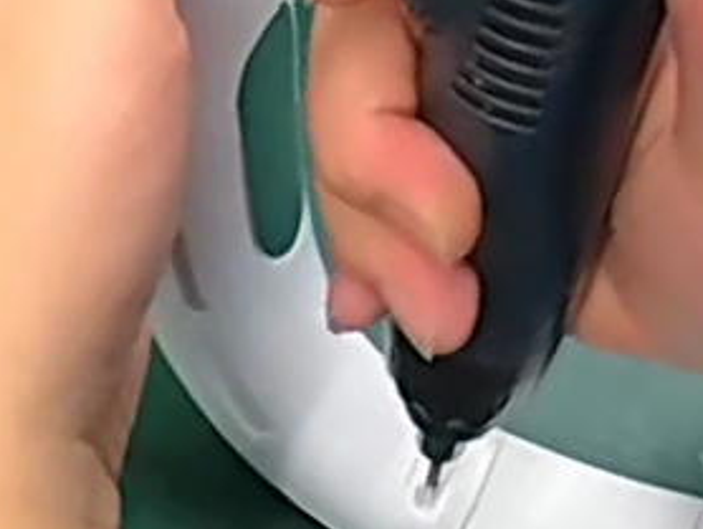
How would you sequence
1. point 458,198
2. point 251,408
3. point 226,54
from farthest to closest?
point 251,408 > point 226,54 > point 458,198

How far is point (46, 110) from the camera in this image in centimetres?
19.4

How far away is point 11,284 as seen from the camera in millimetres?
199

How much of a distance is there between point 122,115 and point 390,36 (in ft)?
0.164

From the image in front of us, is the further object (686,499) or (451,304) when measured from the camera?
(686,499)

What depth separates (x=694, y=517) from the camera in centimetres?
34.8

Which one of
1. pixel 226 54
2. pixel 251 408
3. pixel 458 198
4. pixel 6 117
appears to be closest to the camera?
pixel 6 117

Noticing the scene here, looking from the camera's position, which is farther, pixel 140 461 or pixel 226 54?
pixel 140 461

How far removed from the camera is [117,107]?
195mm

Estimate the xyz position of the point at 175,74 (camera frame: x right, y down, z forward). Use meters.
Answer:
(-0.023, -0.025, 0.201)

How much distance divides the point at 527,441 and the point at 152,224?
0.598 feet

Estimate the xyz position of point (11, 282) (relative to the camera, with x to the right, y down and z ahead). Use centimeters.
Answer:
(-4.4, 0.2, 19.9)

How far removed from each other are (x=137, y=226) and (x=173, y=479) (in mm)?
168

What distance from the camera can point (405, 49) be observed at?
0.228 m

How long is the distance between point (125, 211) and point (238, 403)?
138mm

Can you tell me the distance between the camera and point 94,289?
0.201 metres

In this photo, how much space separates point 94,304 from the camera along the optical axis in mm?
201

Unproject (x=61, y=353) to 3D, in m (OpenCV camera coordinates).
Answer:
(-0.038, 0.011, 0.202)

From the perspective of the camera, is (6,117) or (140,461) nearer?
(6,117)

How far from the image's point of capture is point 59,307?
0.200 m

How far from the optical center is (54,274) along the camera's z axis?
19.9 centimetres

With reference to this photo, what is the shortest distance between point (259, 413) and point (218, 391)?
1.0cm
